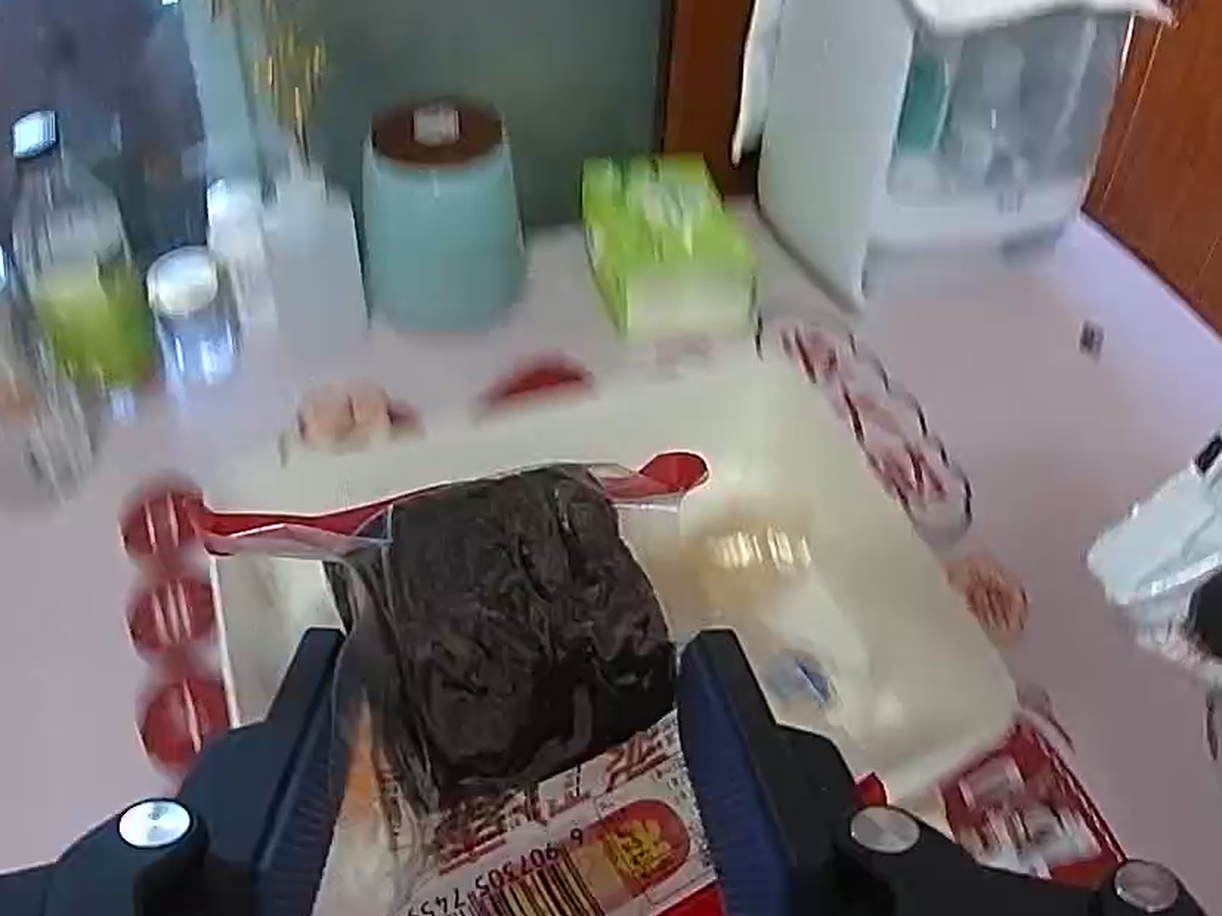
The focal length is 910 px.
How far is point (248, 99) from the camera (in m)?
0.596
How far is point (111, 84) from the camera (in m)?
0.549
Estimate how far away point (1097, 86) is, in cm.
55.2
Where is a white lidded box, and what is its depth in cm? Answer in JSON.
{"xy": [941, 92], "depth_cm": 53.1}
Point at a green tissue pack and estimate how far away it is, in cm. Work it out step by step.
Location: (668, 247)
Edges: (588, 256), (749, 245)
Size in the image = sqrt((749 - 588)**2 + (256 - 245)**2) = 161 px
True size ~ 11.3 cm
Depth = focal length * true size / size in the image = 910 * 11.3 / 161 = 63.9 cm
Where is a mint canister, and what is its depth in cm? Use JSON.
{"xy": [439, 210], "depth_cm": 57.0}
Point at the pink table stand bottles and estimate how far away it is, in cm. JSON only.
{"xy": [70, 269], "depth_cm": 51.3}
